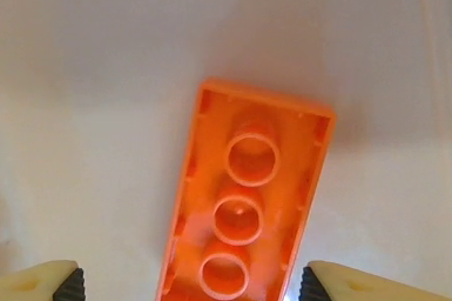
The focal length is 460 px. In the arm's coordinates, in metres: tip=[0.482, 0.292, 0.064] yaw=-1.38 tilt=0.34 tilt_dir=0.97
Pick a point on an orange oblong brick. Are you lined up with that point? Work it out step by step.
Orange oblong brick: at (260, 142)
Where the gripper would land: (214, 229)
Gap right in the picture ≈ 0.010 m
Gap up in the picture ≈ 0.022 m
Picture right, in the arm's axes = (cos(yaw), sin(yaw)) = (cos(-1.38), sin(-1.38)) = (0.190, -0.982)
Picture up, in the arm's axes = (-sin(yaw), cos(yaw)) = (0.982, 0.190)
Move = gap right · picture right + gap up · picture up = 0.010 · (0.190, -0.982) + 0.022 · (0.982, 0.190) = (0.024, -0.006) m
Target = tip + move = (0.482, 0.292) + (0.024, -0.006) = (0.506, 0.286) m
Length of the move = √(0.024² + (-0.006)²) = 0.025 m
Lined up (within 0.02 m)? 0.025 ≥ 0.02, so no
